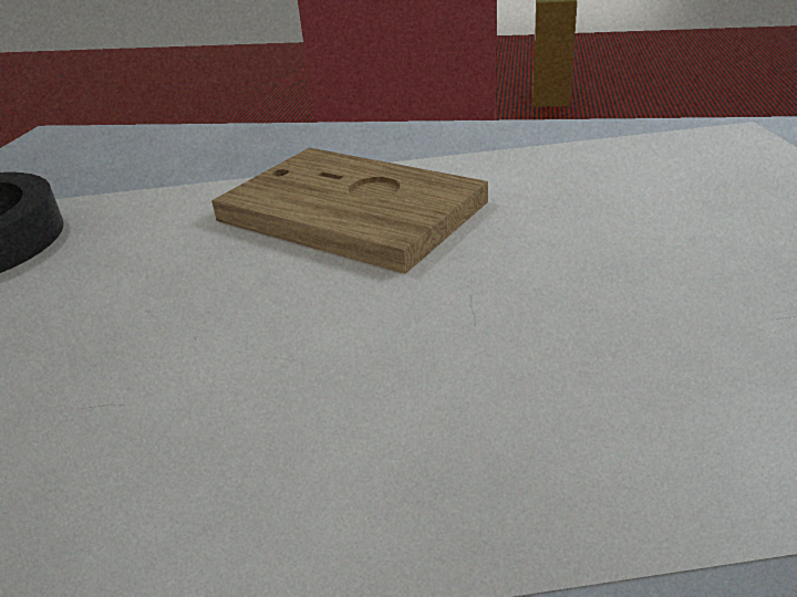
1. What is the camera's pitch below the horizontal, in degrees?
approx. 33°
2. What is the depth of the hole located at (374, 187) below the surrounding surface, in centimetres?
approx. 0.3 centimetres
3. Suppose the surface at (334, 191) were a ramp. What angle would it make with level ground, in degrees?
approx. 0°
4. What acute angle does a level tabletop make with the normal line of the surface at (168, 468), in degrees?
approx. 90°
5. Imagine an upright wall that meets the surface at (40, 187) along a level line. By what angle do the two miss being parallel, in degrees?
approx. 90°
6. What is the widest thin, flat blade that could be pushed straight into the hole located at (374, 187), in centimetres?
approx. 3.1 centimetres
